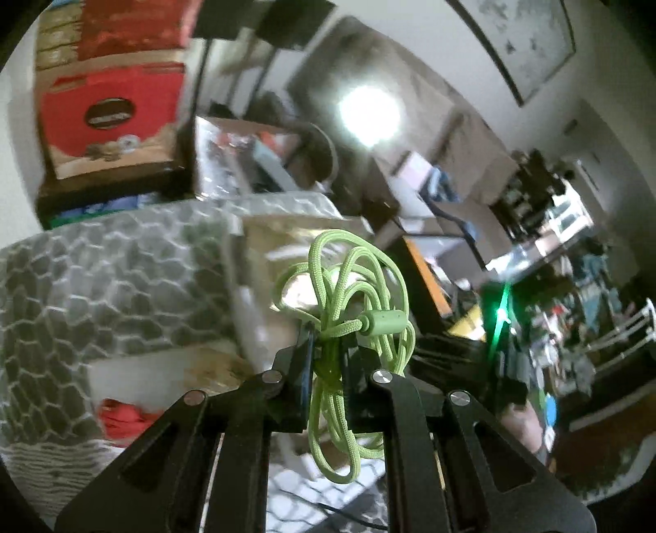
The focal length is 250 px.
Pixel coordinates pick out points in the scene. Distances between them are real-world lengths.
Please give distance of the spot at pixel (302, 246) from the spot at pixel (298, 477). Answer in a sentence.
In the real scene, the spot at pixel (302, 246) and the spot at pixel (298, 477) are separated by 23.7 cm, point to point.
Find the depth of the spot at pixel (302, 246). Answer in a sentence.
The camera sees the spot at pixel (302, 246) at a depth of 25.2 cm.
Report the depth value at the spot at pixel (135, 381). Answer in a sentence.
Measured from the camera, the spot at pixel (135, 381) is 16.3 cm away.
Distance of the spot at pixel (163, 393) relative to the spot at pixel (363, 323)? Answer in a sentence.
The distance separating the spot at pixel (363, 323) and the spot at pixel (163, 393) is roughly 19.0 cm.
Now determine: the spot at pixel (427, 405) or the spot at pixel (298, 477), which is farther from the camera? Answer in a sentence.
Between the spot at pixel (427, 405) and the spot at pixel (298, 477), the greater distance from the camera belongs to the spot at pixel (298, 477).
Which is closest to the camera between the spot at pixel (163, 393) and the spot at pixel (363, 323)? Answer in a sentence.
Comparing the spot at pixel (163, 393) with the spot at pixel (363, 323), the nearer to the camera is the spot at pixel (363, 323).
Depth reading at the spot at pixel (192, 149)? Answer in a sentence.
In camera coordinates, the spot at pixel (192, 149) has a depth of 50.0 cm.
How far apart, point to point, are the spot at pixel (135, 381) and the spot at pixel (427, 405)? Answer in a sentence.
The segment joining the spot at pixel (135, 381) and the spot at pixel (427, 405) has a length of 23.2 cm.
